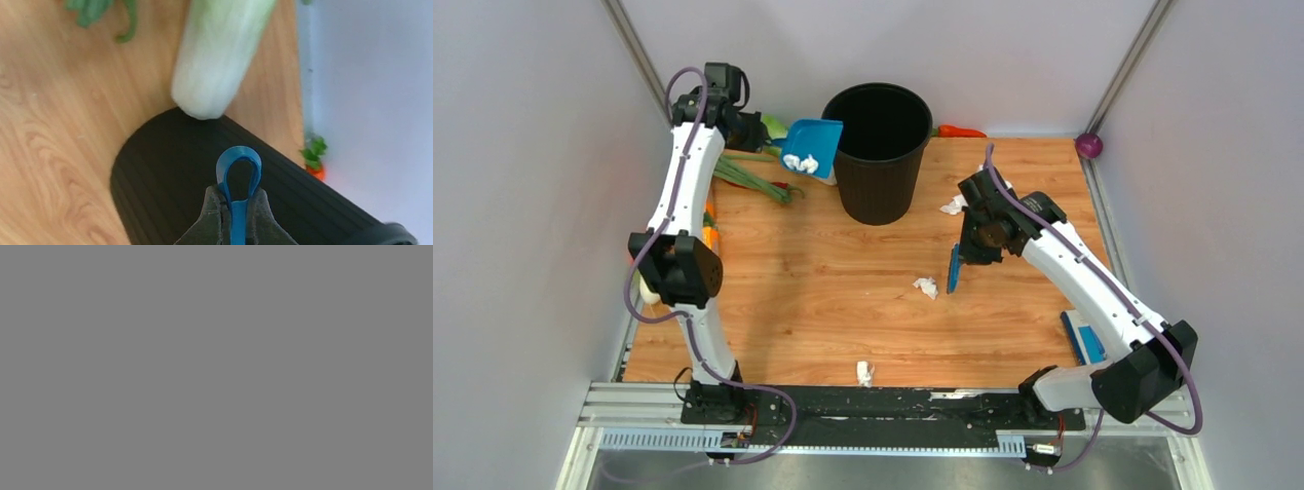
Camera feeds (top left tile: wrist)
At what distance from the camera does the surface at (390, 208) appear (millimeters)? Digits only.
547
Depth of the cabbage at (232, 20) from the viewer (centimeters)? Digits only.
34.0
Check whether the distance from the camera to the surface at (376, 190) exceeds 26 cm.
Yep
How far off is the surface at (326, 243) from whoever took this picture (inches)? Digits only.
9.9
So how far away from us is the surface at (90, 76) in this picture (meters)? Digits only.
0.368
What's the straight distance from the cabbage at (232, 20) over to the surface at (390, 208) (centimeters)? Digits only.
39.9
